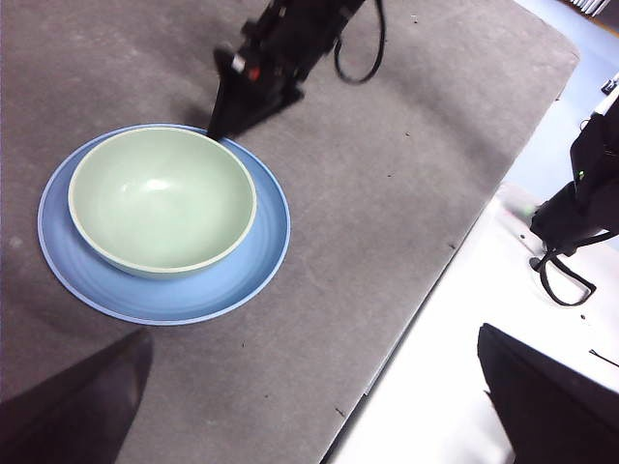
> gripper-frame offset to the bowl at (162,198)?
left: 5.6 in, down: 1.6 in, forward: 11.0 in
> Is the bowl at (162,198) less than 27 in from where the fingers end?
yes
